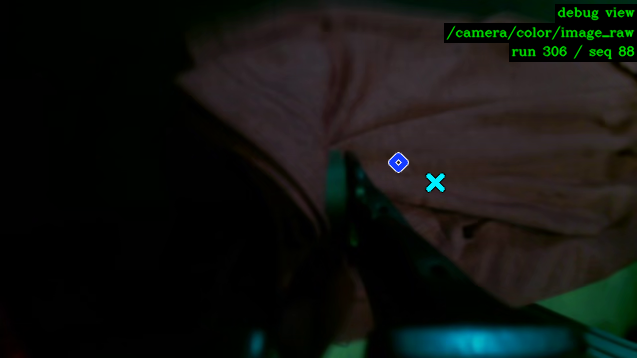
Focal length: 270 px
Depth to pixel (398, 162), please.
164 mm
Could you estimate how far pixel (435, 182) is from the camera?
170 mm
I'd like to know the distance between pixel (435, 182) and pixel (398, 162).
29 mm
